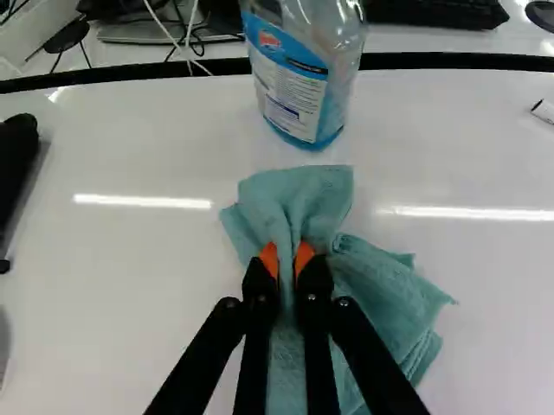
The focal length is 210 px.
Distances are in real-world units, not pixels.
The distance separating the spot at [267, 28] and the spot at [250, 153] is roughly 0.12 metres.
As far as I can tell, the spot at [54, 160] is 0.27 metres from the camera.
The camera depth at the green towel at [390, 289] is 0.18 metres.
As far as I can tell, the spot at [267, 28] is 0.15 metres from the camera.
Relative to the camera, the spot at [106, 161] sits at a depth of 0.26 metres.
The range from the camera to the spot at [440, 79] is 0.27 metres.
